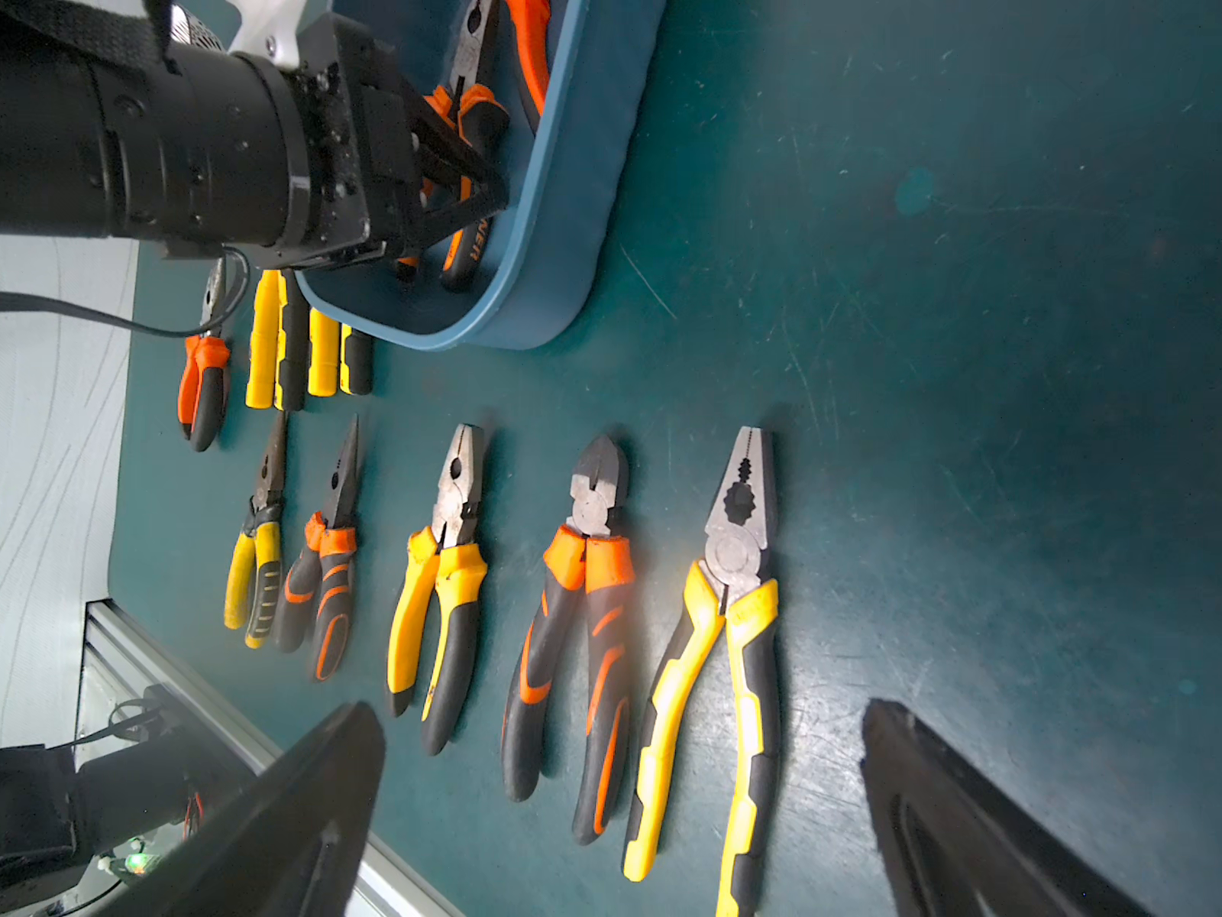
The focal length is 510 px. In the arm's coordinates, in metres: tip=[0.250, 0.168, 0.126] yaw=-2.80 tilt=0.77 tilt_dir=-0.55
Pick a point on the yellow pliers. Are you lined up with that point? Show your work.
Yellow pliers: at (447, 568)
Spot straight below the gripper: (766, 626)
Gap right in the image ≈ -0.159 m
Gap up in the image ≈ 0.010 m
Image right, in the arm's axes = (cos(yaw), sin(yaw)) = (cos(-2.80), sin(-2.80)) = (-0.942, -0.335)
Image up, in the arm's axes = (-sin(yaw), cos(yaw)) = (0.335, -0.942)
Move = gap right · image right + gap up · image up = -0.159 · (-0.942, -0.335) + 0.010 · (0.335, -0.942) = (0.153, 0.044) m
New position = tip + move = (0.250, 0.168) + (0.153, 0.044) = (0.403, 0.212) m
Distance to move = √(0.153² + 0.044²) = 0.159 m
Lined up (within 0.02 m)? 0.159 ≥ 0.02, so no
